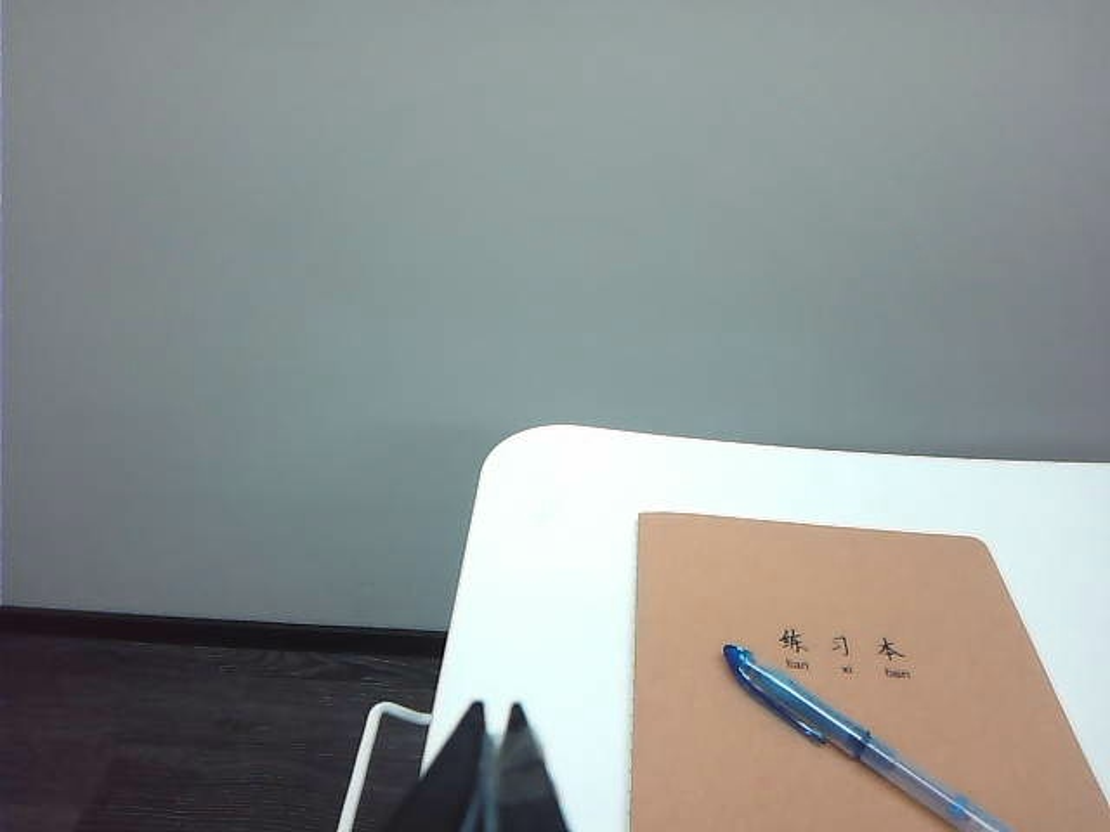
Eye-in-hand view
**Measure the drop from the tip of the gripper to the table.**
about 7.7 in

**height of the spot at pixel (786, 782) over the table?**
about 0.0 in

